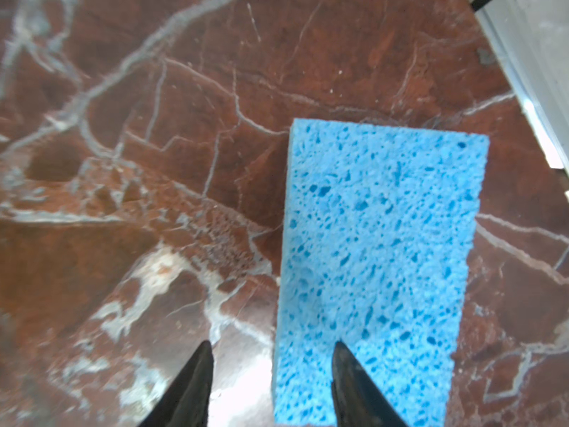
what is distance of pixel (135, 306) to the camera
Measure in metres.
About 0.109 metres from the camera.

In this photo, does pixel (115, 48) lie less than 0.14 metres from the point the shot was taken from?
Yes.

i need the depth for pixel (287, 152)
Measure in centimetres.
I'd say 10.8 centimetres.

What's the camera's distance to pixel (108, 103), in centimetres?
It's 9.8 centimetres away.

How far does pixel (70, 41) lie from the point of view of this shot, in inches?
3.7 inches or so.

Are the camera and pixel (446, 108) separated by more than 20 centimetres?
No.

